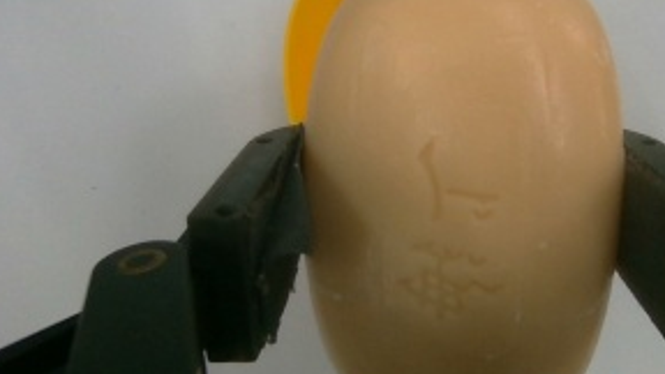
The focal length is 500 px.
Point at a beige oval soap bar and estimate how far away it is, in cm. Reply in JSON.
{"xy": [462, 123], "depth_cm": 7.4}
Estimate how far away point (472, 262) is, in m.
0.075
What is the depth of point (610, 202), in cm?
8.2
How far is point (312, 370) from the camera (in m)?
0.190
